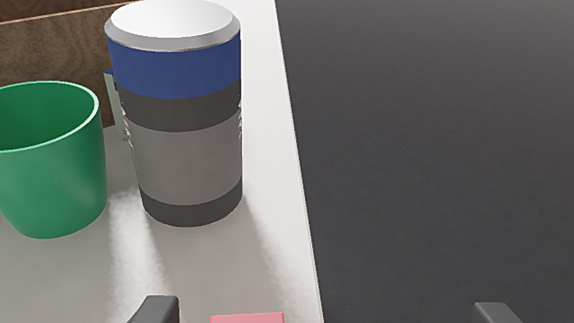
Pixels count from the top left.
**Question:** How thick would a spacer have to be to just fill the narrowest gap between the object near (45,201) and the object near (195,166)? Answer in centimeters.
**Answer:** 1.4 centimetres.

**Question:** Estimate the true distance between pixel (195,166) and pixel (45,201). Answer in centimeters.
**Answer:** 8.2 centimetres.

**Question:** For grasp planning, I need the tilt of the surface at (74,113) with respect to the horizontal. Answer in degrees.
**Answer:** 84°.

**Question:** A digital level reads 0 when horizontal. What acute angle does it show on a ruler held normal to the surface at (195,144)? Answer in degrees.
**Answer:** 0°.

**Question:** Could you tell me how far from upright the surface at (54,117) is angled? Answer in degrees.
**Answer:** 7°.

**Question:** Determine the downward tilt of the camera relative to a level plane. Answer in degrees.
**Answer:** 38°.

